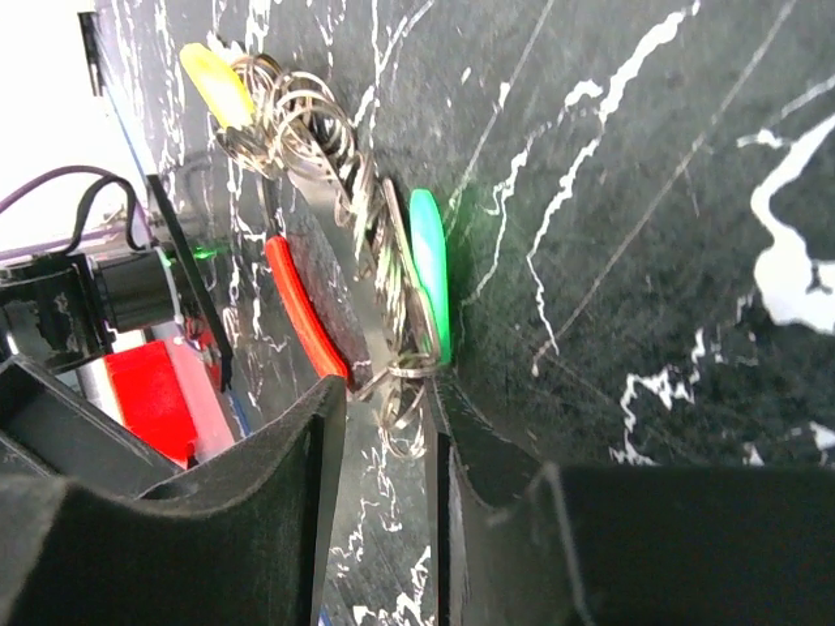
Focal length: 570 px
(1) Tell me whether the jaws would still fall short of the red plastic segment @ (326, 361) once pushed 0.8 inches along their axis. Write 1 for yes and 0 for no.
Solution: 1
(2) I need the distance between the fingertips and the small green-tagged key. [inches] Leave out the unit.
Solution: 1.7
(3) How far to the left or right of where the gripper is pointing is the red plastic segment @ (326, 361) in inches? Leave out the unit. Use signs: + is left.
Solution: 1.0
